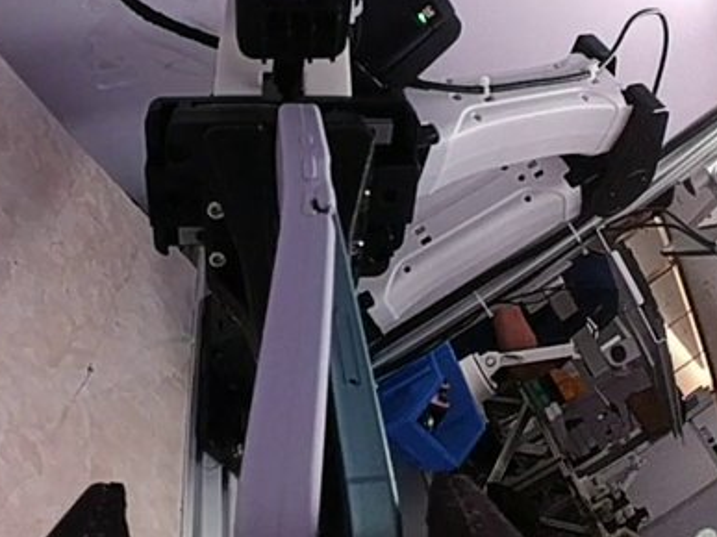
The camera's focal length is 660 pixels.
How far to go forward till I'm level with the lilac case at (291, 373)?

Along where the gripper points, the separation between its tips and the lilac case at (291, 373) is 1.5 centimeters.

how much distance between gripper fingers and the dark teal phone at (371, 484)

The Euclidean distance from the gripper fingertips to the dark teal phone at (371, 484) is 1.7 centimeters.

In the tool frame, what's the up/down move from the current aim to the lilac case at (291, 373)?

The up/down move of the end effector in its own frame that lines it up with the lilac case at (291, 373) is 1.6 centimeters up.

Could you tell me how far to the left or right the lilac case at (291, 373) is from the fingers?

The side offset from the fingertips to the lilac case at (291, 373) works out to 0.2 centimeters to the right.

